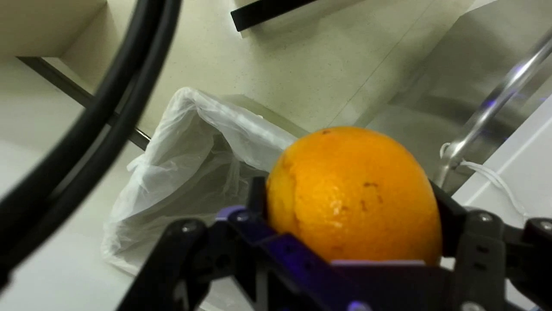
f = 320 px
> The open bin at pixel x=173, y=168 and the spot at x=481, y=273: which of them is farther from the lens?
My answer is the open bin at pixel x=173, y=168.
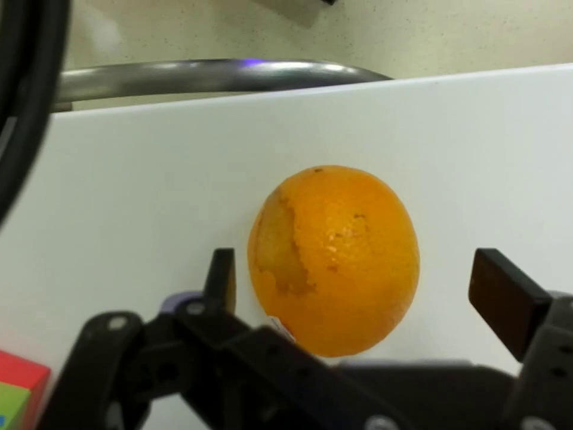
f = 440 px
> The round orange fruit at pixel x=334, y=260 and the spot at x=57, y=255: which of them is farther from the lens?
My answer is the spot at x=57, y=255.
